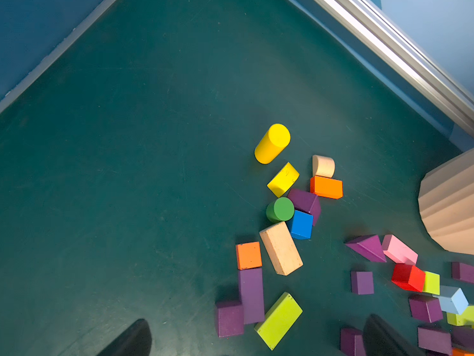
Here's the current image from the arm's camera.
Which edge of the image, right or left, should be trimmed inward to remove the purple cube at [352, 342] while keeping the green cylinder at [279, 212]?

Right.

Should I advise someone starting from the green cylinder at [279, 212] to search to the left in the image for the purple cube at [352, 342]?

No.

